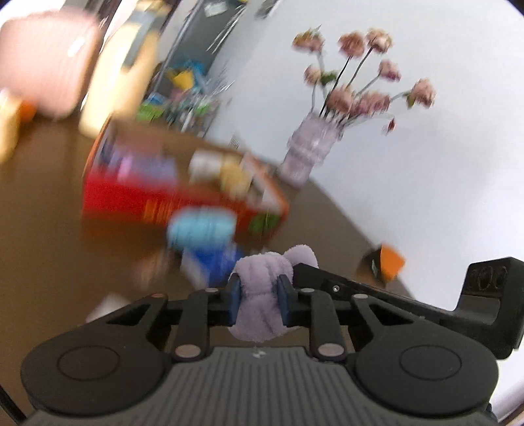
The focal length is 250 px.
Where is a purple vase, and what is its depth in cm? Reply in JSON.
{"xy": [310, 144], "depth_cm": 71.8}
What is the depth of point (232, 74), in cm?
196.0
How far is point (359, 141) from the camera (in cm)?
83.4
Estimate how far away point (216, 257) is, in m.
0.302
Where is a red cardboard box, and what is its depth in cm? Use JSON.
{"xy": [130, 200], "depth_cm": 28.4}
